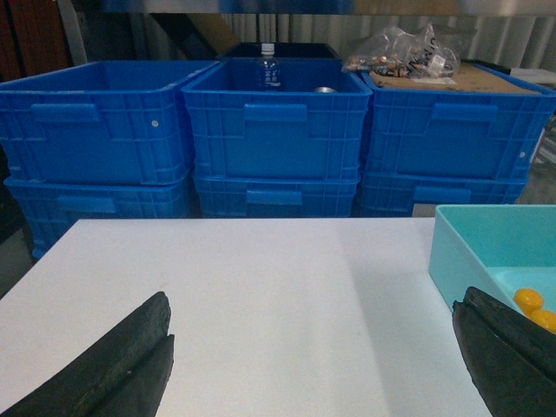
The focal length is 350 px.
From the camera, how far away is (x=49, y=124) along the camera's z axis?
551mm

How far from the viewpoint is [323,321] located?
41.7 cm

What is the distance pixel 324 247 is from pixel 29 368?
39.1cm

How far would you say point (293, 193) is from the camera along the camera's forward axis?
0.64 metres

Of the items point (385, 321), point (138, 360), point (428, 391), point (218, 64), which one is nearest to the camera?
point (138, 360)

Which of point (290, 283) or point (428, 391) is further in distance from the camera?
point (290, 283)

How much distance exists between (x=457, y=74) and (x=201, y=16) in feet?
3.19

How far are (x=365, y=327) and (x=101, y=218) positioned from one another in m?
0.50

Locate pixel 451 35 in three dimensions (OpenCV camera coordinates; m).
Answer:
(0.403, -0.447, 0.854)

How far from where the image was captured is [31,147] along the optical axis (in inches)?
22.66

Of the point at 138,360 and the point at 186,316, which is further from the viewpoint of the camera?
the point at 186,316

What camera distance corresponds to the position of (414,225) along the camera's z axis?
60.5 cm

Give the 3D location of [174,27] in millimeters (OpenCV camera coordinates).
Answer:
(-408, -692, 1269)

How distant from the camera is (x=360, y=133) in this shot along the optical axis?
59.9 cm

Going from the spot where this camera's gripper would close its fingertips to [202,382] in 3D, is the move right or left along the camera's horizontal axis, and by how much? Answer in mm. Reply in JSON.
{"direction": "left", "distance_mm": 91}

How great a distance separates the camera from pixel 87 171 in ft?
1.95

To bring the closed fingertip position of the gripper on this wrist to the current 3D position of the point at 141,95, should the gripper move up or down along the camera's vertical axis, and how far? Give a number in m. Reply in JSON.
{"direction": "up", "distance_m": 0.205}

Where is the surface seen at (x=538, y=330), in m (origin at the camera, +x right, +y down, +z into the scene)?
(0.057, 0.026, 0.079)

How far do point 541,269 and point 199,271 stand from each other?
0.49 metres

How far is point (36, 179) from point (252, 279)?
434mm

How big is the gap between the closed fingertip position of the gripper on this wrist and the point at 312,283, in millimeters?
383

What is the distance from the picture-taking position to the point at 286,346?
385 millimetres

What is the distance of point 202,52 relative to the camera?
131.0 centimetres

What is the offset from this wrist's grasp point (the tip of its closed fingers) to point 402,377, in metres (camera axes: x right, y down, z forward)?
(0.108, 0.139, 0.250)

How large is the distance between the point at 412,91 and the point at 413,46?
25.2cm

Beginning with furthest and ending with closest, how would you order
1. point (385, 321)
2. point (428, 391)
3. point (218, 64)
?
1. point (218, 64)
2. point (385, 321)
3. point (428, 391)

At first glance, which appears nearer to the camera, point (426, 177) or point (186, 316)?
point (186, 316)
